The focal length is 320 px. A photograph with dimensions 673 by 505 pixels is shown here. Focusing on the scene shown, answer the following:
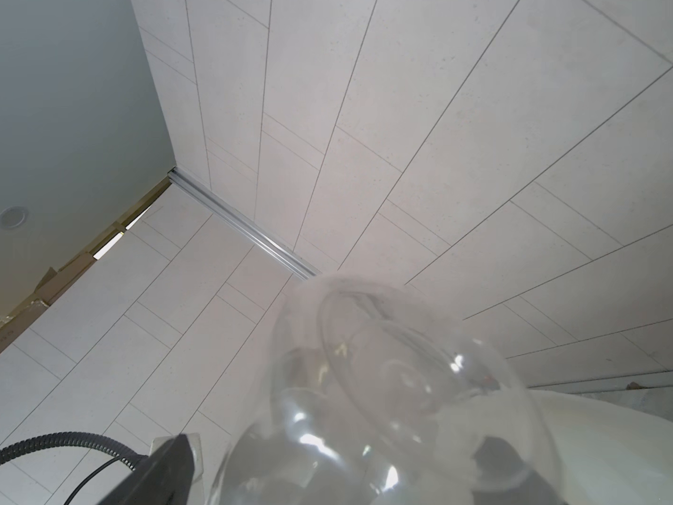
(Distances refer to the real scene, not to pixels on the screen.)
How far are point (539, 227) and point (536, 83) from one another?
171 mm

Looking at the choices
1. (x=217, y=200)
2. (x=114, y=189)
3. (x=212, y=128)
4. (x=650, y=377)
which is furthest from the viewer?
(x=114, y=189)

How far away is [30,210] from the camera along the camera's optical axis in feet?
4.34

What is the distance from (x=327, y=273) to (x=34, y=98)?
1.21m

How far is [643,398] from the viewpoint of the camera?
446 mm

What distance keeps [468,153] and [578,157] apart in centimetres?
11.0

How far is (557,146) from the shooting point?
0.34 metres

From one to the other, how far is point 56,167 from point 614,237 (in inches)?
71.01

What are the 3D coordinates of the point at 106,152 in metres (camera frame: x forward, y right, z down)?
(1.528, -1.104, -0.441)

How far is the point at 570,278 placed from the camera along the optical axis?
0.44m

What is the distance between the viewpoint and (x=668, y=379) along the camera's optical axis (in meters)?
0.45

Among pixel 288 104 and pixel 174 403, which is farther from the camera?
pixel 174 403

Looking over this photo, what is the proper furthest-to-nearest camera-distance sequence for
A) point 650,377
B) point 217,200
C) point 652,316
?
point 217,200, point 650,377, point 652,316

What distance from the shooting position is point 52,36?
3.429 ft

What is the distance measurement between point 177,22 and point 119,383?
24.45 inches

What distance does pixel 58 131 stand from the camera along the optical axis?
49.42 inches

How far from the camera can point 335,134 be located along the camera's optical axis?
0.48 metres

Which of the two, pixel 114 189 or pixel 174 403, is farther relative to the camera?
pixel 114 189

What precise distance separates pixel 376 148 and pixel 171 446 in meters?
0.44

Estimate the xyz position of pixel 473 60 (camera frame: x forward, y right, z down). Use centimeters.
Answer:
(33.1, 13.7, -17.8)

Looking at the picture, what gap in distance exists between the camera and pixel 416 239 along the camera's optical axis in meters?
0.54

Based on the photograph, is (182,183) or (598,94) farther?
(182,183)

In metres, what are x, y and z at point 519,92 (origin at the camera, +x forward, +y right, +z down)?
(0.330, 0.183, -0.148)
